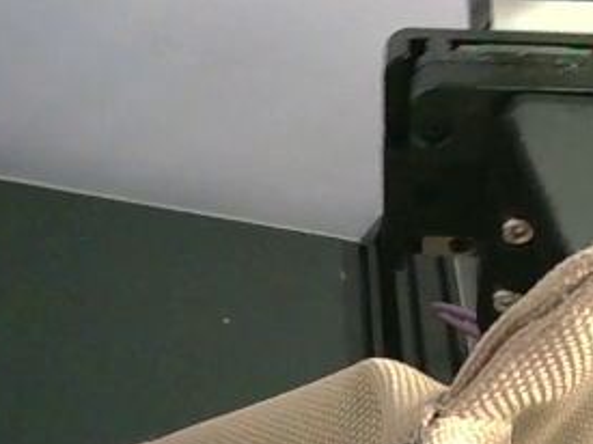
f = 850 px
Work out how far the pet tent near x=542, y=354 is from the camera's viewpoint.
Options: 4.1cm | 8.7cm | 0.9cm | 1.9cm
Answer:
8.7cm
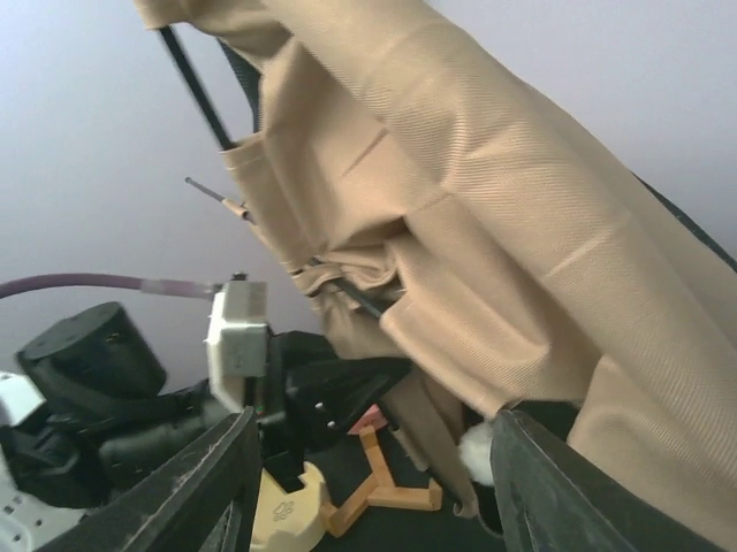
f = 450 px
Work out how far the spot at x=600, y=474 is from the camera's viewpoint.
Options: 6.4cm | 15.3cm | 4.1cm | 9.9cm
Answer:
6.4cm
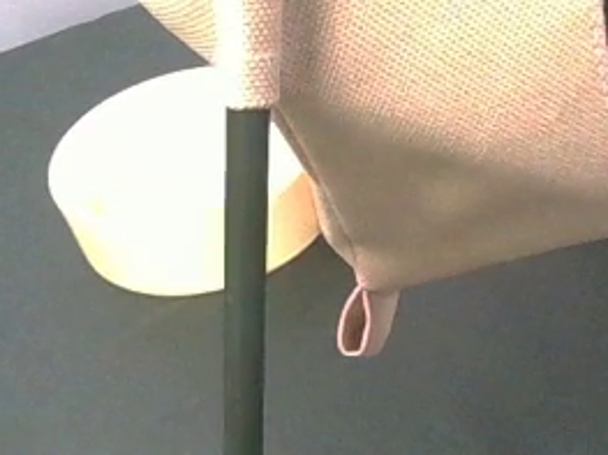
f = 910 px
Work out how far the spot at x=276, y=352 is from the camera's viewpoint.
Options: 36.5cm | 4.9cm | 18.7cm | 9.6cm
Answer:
36.5cm
